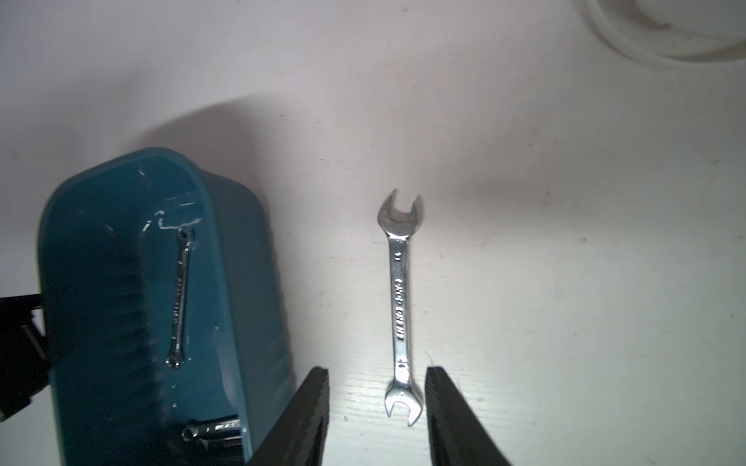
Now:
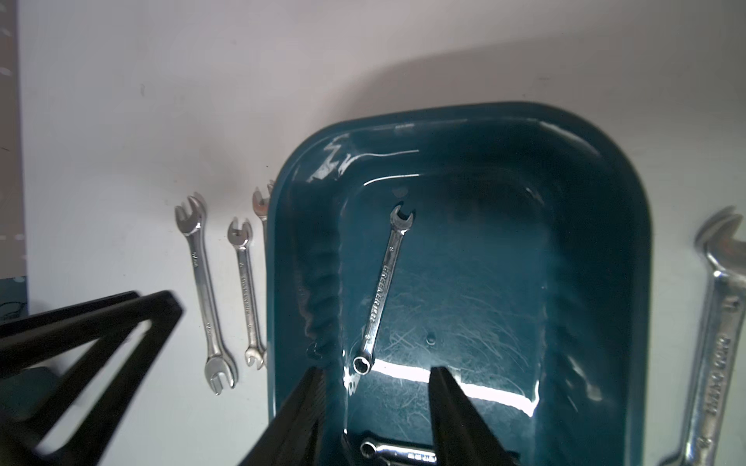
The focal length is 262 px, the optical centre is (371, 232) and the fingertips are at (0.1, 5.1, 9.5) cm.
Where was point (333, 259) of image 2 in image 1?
[136, 281]
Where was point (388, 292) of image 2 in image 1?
[185, 298]
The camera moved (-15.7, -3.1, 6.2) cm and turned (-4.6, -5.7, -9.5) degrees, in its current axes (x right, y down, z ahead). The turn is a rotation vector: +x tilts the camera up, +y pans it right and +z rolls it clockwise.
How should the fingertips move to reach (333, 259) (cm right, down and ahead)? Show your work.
In image 1: (136, 281)
Lens distortion: small
Corrected for the turn = (136, 281) rotated by (4.6, 5.7, 9.5) degrees = (178, 223)
Parallax in x = 178 − 333 = -155 px
Pixels from centre = 178 − 371 = -193 px
Depth = (focal length × move right − pixels from centre × move ahead) / parallax = (262 × (-15.7) − (-193) × 6.2) / (-155) = (-4113.4 − (-1196.6)) / (-155) = -2916.8 / (-155) = 18.8 cm
Right of the camera = (x − centre x) × depth / focal length = (333 − 371) × 18.8 / 262 = -2.7 cm
Down from the camera = (y − centre y) × depth / focal length = (259 − 232) × 18.8 / 262 = 1.9 cm
From the fingertips = (right, down, depth) − fingertips = (-2.7, 1.9, 18.8) − (0.1, 5.1, 9.5) = (-2.8, -3.2, 9.3) cm
If I closed now, would that point be between the fingertips? no
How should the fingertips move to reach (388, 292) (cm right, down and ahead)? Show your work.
In image 1: (185, 298)
Lens distortion: small
Corrected for the turn = (185, 298) rotated by (4.6, 5.7, 9.5) degrees = (218, 246)
Parallax in x = 218 − 388 = -170 px
Pixels from centre = 218 − 371 = -153 px
Depth = (focal length × move right − pixels from centre × move ahead) / parallax = (262 × (-15.7) − (-153) × 6.2) / (-170) = (-4113.4 − (-948.6)) / (-170) = -3164.8 / (-170) = 18.6 cm
Right of the camera ≈ 1.2 cm
Down from the camera ≈ 4.0 cm
From the fingertips = (right, down, depth) − fingertips = (1.2, 4.0, 18.6) − (0.1, 5.1, 9.5) = (1.1, -1.1, 9.1) cm
If I closed now, would that point be between the fingertips? no
